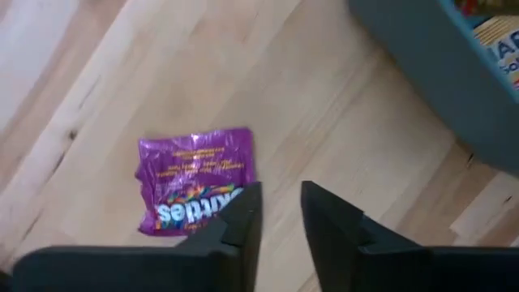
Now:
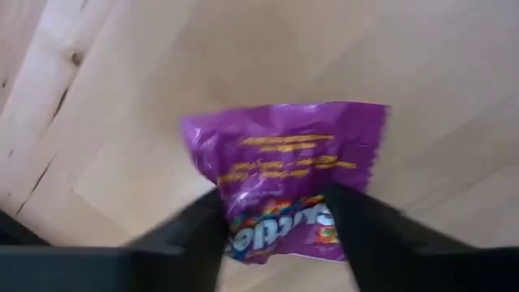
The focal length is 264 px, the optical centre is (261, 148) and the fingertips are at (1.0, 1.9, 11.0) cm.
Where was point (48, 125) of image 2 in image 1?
[46, 180]
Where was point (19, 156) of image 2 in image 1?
[17, 210]
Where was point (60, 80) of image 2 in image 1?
[59, 150]
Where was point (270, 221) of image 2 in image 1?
[194, 201]
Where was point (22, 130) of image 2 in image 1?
[24, 190]
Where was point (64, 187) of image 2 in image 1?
[51, 228]
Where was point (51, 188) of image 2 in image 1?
[42, 231]
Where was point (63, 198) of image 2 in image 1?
[49, 237]
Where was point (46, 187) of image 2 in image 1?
[37, 232]
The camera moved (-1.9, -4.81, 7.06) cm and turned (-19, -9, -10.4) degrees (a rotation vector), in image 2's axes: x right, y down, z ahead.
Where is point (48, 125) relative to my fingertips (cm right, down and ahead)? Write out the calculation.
Same point in image 1: (46, 180)
Lens distortion: small
Without the rotation = (46, 180) rotated by (19, 9, 10.4) degrees = (107, 59)
Disparity in y = 59 − 125 = -66 px
Pixels from centre = 59 − 148 = -89 px
Depth = (focal length × move down − pixels from centre × move ahead) ÷ disparity = (264 × (-4.81) − (-89) × 7.06) ÷ (-66) = (-1269.84 − (-628.34)) ÷ (-66) = -641.5 ÷ (-66) = 9.7 cm
Right of the camera ≈ -8.0 cm
Down from the camera ≈ -0.9 cm
From the fingertips = (right, down, depth) − fingertips = (-8.0, -0.9, 9.7) − (1.0, 1.9, 11.0) = (-9.0, -2.8, -1.3) cm
Between the fingers? no
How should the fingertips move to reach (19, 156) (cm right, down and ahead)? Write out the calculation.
Same point in image 1: (17, 210)
Lens distortion: small
Without the rotation = (17, 210) rotated by (19, 9, 10.4) degrees = (85, 83)
Disparity in y = 83 − 156 = -73 px
Pixels from centre = 83 − 148 = -65 px
Depth = (focal length × move down − pixels from centre × move ahead) ÷ disparity = (264 × (-4.81) − (-65) × 7.06) ÷ (-73) = (-1269.84 − (-458.9)) ÷ (-73) = -810.94 ÷ (-73) = 11.1 cm
Right of the camera ≈ -10.4 cm
Down from the camera ≈ 0.4 cm
From the fingertips = (right, down, depth) − fingertips = (-10.4, 0.4, 11.1) − (1.0, 1.9, 11.0) = (-11.4, -1.5, 0.1) cm
Between the fingers? no
